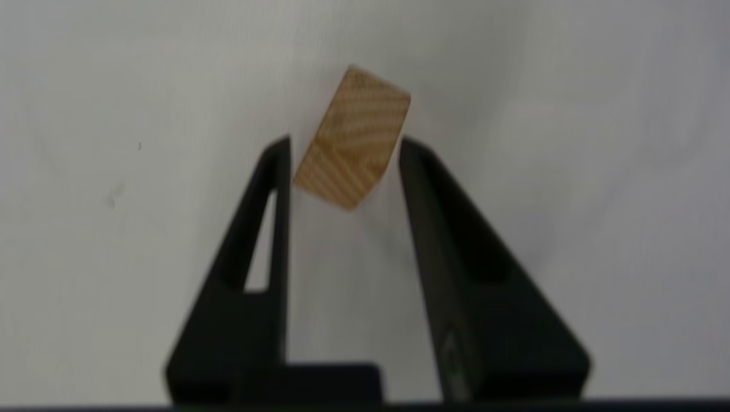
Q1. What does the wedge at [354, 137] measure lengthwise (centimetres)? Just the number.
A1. 4.7

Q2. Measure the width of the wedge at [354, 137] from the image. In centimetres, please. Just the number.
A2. 2.5

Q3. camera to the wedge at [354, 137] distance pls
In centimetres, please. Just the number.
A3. 14.1

